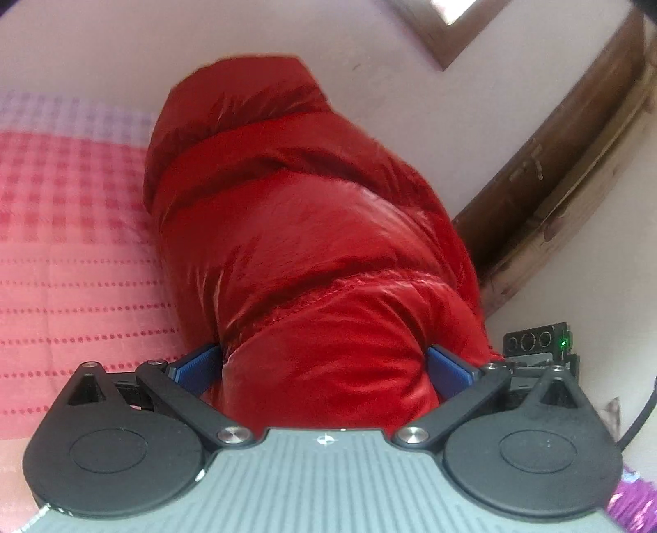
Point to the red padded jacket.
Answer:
[296, 230]

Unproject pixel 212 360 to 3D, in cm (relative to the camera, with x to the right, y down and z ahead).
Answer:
(-5.1, 3.3, 12.5)

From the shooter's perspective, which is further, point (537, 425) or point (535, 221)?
point (535, 221)

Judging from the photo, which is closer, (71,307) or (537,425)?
(537,425)

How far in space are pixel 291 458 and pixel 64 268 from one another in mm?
194

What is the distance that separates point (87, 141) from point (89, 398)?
263 millimetres

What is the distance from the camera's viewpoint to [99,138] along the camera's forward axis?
216 millimetres

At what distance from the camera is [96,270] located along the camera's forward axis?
167 millimetres

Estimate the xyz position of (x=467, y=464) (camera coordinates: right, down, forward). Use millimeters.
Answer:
(29, 38, 53)

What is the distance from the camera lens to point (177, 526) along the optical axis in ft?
0.116

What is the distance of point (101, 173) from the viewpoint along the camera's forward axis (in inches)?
7.97

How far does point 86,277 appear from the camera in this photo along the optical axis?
0.158m

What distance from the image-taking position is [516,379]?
88 millimetres

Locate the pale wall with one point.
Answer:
[103,49]

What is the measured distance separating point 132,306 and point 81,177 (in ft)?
0.423

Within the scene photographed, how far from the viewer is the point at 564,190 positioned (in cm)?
105.2

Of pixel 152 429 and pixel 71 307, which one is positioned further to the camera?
pixel 71 307

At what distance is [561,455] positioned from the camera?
0.154 feet

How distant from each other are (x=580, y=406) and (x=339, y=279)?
0.101m
